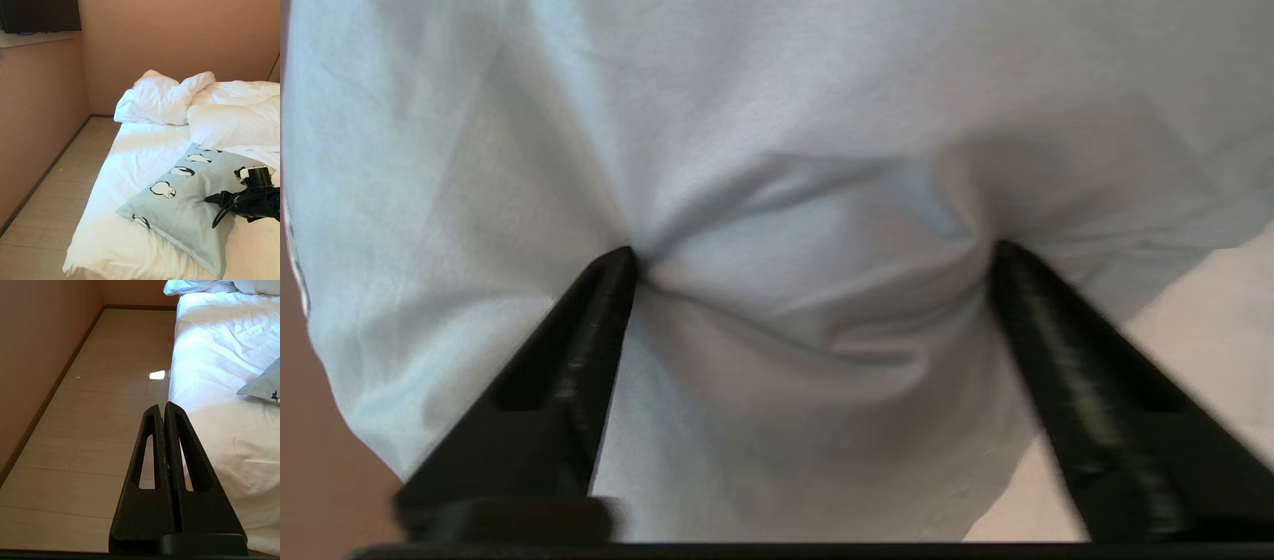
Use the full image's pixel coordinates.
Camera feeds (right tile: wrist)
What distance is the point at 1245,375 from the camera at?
About 16.3 centimeters

